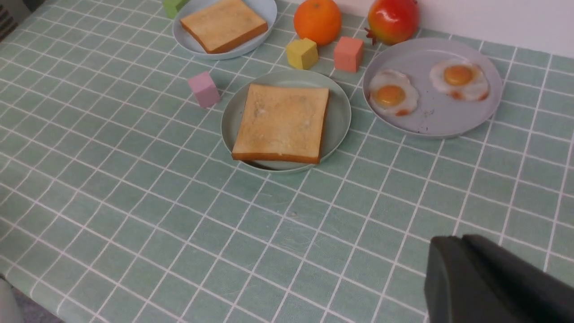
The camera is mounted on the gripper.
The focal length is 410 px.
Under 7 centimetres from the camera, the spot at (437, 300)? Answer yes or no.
no
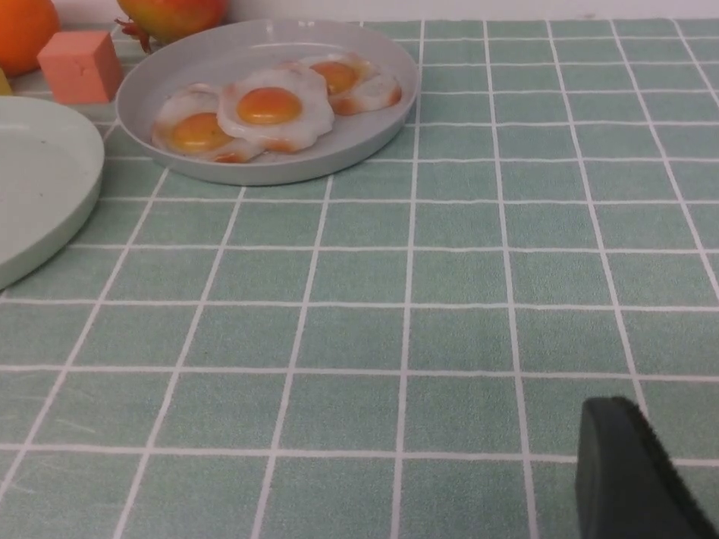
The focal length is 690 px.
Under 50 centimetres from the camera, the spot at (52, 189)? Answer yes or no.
yes
